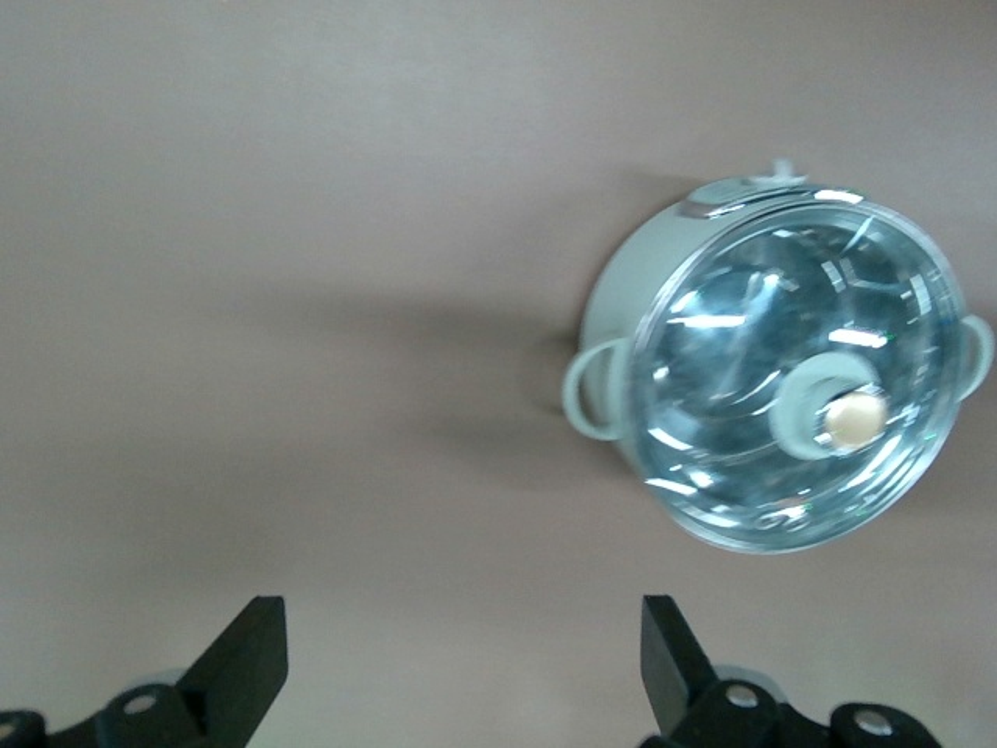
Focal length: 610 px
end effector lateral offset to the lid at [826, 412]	0.196 meters right
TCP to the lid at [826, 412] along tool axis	0.185 meters
